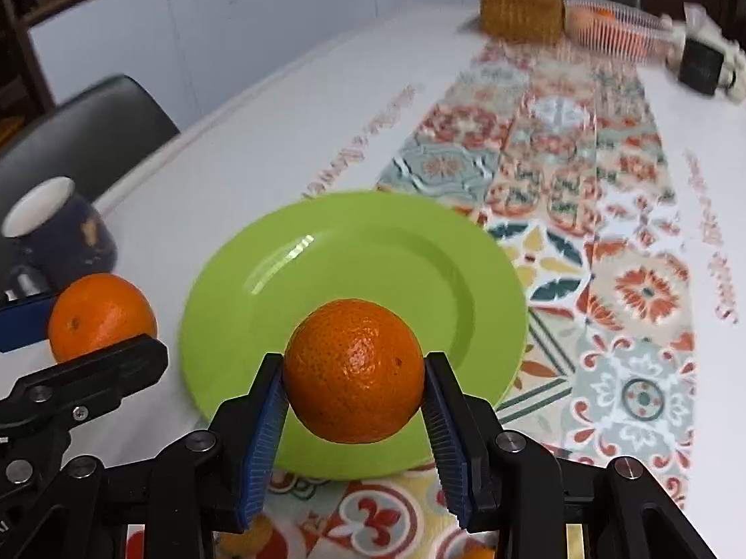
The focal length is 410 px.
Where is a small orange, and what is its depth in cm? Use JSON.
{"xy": [353, 361], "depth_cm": 10.3}
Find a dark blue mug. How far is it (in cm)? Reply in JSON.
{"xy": [61, 237], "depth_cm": 26.6}
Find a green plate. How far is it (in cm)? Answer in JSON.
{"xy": [406, 253], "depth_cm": 29.8}
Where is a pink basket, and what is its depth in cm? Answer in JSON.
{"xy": [606, 27], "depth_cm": 59.0}
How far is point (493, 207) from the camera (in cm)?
33.6
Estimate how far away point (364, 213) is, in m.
0.319
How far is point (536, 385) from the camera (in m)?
0.220
